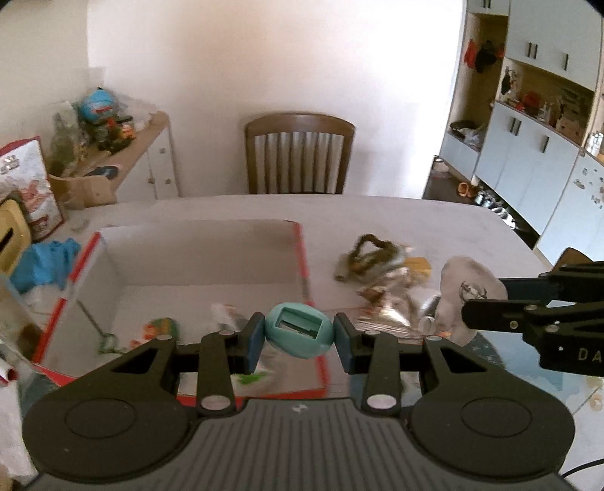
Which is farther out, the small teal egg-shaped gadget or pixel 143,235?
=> Pixel 143,235.
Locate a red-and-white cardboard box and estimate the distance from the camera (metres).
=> 302,249, 0.31 m
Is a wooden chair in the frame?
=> Yes.
